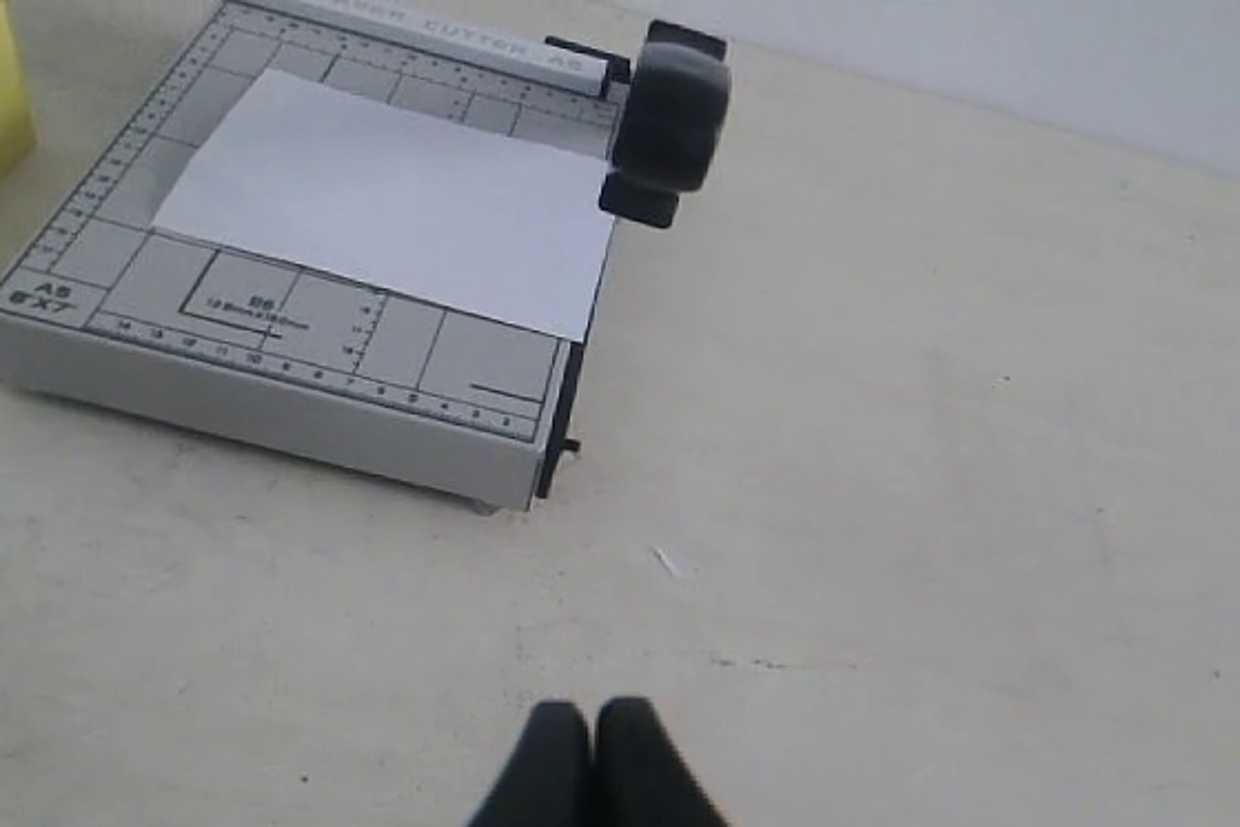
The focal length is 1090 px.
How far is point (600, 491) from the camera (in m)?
0.38
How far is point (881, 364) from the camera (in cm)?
45.7
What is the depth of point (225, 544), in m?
0.34
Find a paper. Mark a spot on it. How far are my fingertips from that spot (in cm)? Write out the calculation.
Where the fingertips would meet: at (593, 773), depth ≈ 12.0 cm
Paper: at (322, 178), depth ≈ 40.2 cm
Forward = object depth - fingertip depth = 40.2 - 12.0 = 28.2 cm
Right of the fingertips ≈ -10.0 cm
Down from the fingertips ≈ -14.4 cm
Total distance = √(forward² + right² + down²) = √(28.2² + (-10.0)² + (-14.4)²) = 33.2 cm
